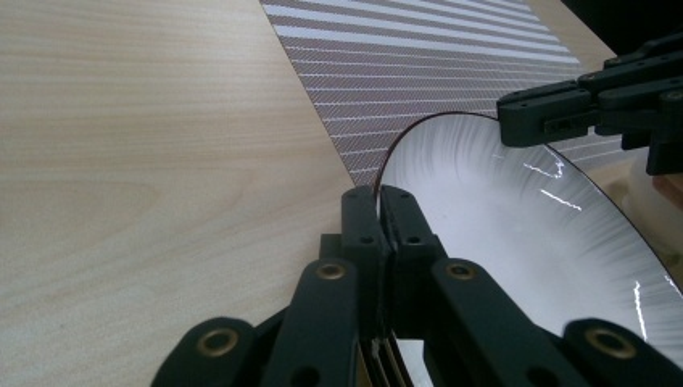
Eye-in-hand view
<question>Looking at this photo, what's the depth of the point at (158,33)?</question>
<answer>Around 7.7in.</answer>
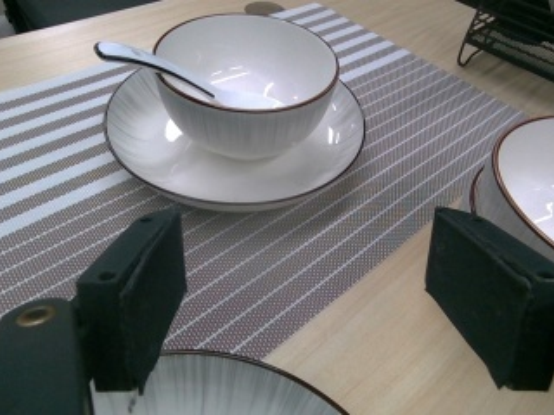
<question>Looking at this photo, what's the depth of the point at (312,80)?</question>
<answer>Around 10.1in.</answer>
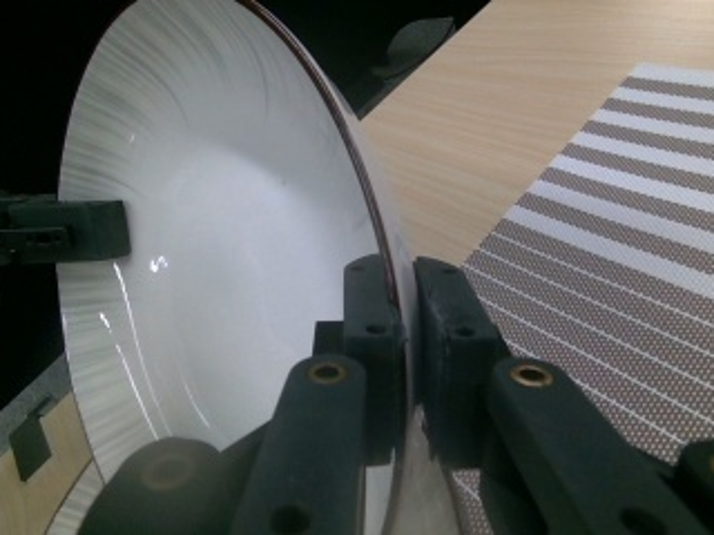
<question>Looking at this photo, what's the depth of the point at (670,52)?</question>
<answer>Around 12.1in.</answer>
